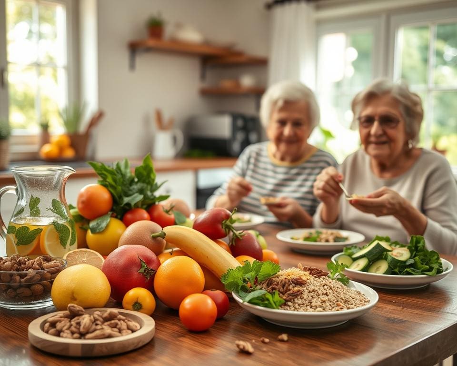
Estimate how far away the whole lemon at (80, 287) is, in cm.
92.2
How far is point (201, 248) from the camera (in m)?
1.029
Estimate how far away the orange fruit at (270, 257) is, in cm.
122.8
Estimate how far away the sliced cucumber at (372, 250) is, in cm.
122.2
